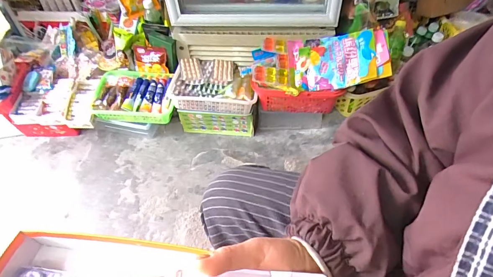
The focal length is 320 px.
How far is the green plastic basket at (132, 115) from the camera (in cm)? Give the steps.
Opposite edges: (93, 96), (174, 105)
Actual size ≈ 27.1 cm
Size in pixels = √((174 − 93)² + (105 − 96)²) = 81 px
Distance = focal length × actual size / size in pixels = 320 × 27.1 / 81 = 107.1 cm
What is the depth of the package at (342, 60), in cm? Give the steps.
Opposite edges: (294, 71), (390, 54)
Actual size ≈ 27.9 cm
Size in pixels = √((390 − 294)² + (71 − 54)²) = 97 px
Distance = focal length × actual size / size in pixels = 320 × 27.9 / 97 = 92.0 cm
